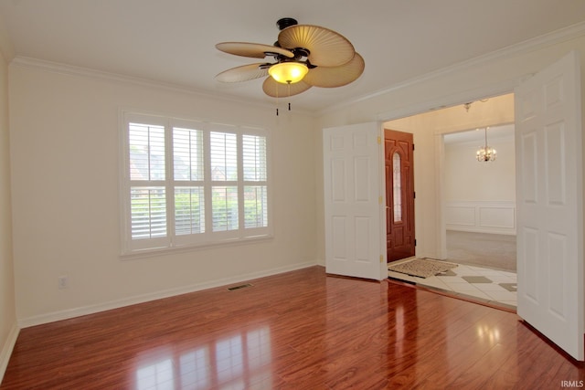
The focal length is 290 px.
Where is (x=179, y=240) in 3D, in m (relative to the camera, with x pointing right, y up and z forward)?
(-1.48, -0.60, 3.87)

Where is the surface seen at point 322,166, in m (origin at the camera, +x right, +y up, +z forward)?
(0.53, 0.50, 5.23)

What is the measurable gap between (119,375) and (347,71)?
2.86 metres

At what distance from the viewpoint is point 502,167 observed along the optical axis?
848cm

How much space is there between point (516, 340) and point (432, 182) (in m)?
3.51

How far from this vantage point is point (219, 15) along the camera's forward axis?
2350 mm

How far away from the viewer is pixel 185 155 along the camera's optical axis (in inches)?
155

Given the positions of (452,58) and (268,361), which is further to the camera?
(452,58)

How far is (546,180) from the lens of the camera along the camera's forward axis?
2.48m

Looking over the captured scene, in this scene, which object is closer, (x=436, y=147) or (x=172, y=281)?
(x=172, y=281)

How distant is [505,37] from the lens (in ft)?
9.15

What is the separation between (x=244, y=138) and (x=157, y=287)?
2.39 metres

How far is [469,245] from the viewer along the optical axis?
6809 millimetres

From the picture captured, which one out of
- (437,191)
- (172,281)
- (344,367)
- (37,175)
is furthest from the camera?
(437,191)

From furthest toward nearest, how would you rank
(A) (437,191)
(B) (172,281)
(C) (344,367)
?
(A) (437,191) > (B) (172,281) > (C) (344,367)

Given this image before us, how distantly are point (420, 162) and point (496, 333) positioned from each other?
370cm

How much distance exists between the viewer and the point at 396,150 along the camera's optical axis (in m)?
5.40

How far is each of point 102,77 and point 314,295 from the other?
3623 millimetres

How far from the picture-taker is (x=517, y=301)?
115 inches

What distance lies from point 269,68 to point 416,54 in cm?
182

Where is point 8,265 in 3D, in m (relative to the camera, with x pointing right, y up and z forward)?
(-2.63, -0.65, 2.73)

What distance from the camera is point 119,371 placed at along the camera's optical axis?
2.22 metres

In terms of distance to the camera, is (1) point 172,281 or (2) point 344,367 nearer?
(2) point 344,367
